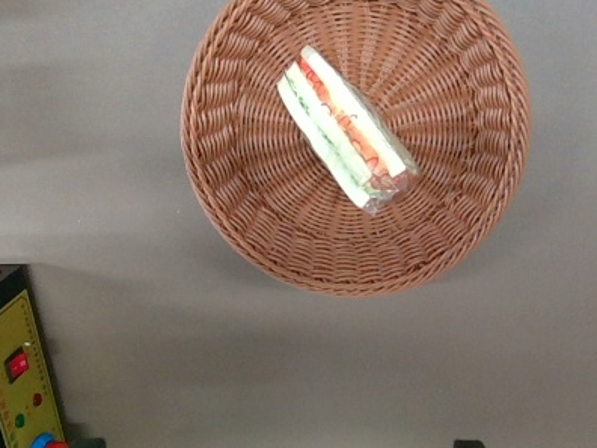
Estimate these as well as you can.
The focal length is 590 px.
What's the 3D distance pixel 523,401 to pixel 520,148? Answer: roughly 30.4 cm
Checking: how far is pixel 523,401 from my camera right now? Answer: Depth: 62.7 cm.
Is pixel 74,183 or pixel 272,20 the nearer one? Answer: The closer one is pixel 272,20.
What's the camera's distance to pixel 520,148? Answer: Approximately 48.6 cm.
Estimate depth: pixel 581,305. Answer: Estimated at 58.5 cm.
what is distance of pixel 35,98 to the camera Answer: Roughly 57.0 cm.
Along the viewing direction, how far away is pixel 116,83? Answer: Its depth is about 55.8 cm.
